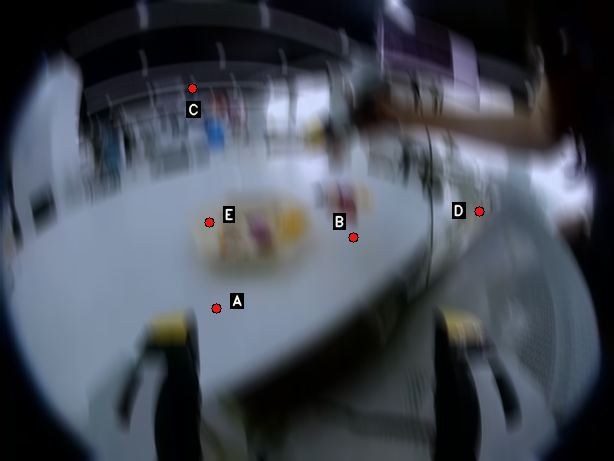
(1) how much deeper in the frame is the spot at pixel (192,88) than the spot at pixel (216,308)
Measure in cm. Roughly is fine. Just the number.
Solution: 430
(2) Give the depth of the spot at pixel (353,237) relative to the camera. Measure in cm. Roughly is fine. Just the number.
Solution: 35
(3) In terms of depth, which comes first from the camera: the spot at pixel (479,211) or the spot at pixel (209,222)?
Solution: spot at pixel (209,222)
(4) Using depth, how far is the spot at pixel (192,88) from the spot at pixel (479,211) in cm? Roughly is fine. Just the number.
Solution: 851
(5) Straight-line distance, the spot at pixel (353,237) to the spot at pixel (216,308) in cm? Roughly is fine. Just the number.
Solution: 25
